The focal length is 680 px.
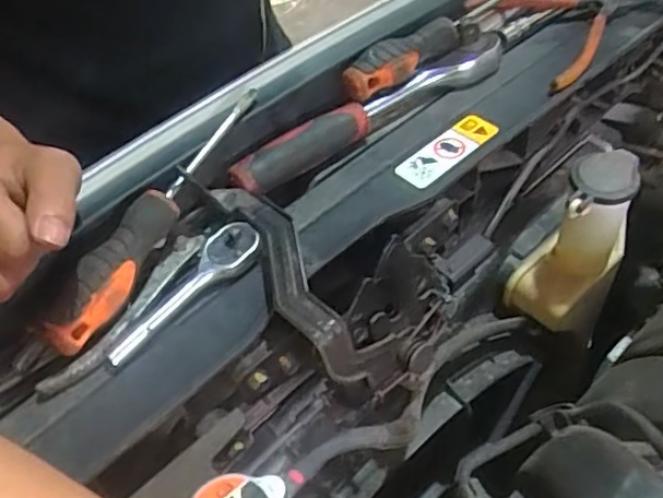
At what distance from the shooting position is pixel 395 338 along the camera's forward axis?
15.16 inches

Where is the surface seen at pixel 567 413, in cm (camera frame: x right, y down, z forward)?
(14.5, 10.1, 41.6)

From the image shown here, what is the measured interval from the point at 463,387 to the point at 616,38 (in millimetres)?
277

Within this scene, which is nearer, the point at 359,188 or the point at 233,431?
the point at 233,431

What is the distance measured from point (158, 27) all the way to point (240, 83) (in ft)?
0.551

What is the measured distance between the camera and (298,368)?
15.26 inches

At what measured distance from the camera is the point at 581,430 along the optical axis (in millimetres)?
404

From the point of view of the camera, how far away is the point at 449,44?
1.571 feet

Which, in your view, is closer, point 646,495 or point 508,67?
point 646,495

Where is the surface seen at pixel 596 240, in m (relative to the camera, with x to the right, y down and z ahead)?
(0.197, -0.006, 0.501)

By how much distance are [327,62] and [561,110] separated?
0.557 feet

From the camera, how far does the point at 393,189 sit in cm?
42.5

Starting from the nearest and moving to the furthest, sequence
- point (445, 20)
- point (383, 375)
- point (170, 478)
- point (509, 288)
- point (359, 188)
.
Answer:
point (170, 478), point (383, 375), point (359, 188), point (445, 20), point (509, 288)

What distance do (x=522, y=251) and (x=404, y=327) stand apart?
0.183m

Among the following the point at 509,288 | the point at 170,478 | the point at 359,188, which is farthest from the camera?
the point at 509,288

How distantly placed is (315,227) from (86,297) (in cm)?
13.7

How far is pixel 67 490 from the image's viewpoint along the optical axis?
0.814 ft

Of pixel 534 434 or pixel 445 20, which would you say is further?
pixel 445 20

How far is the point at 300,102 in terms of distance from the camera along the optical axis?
0.448 m

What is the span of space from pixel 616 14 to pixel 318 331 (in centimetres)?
35.3

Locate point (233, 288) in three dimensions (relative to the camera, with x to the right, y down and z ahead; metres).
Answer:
(-0.057, 0.023, 0.392)

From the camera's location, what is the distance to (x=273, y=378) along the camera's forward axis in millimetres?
392

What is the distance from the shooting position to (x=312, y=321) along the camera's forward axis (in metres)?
0.347
